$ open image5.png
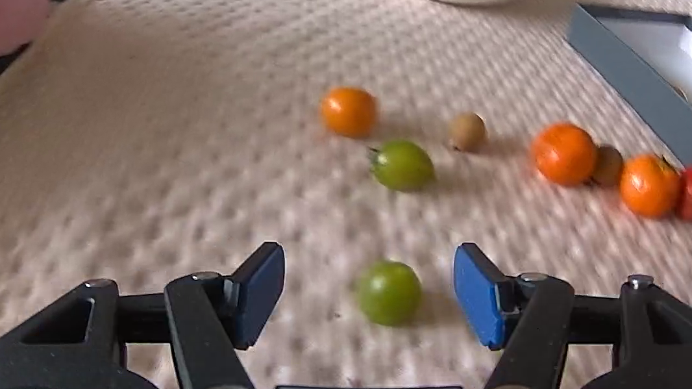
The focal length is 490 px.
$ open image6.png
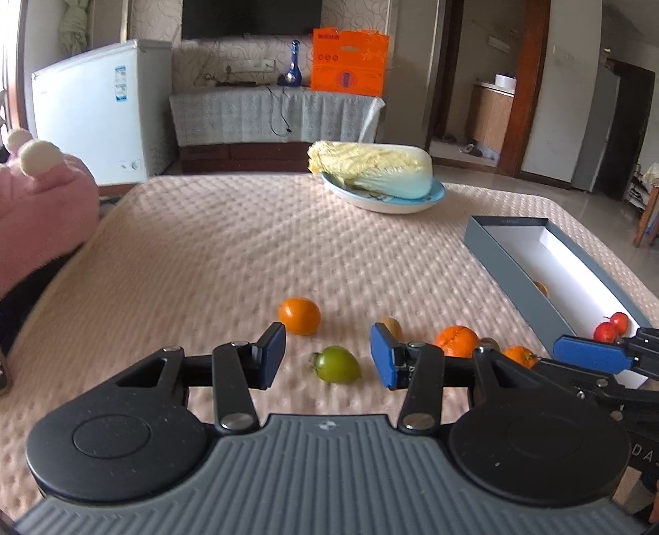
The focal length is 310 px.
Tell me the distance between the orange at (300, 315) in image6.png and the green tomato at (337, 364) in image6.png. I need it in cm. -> about 5.3 cm
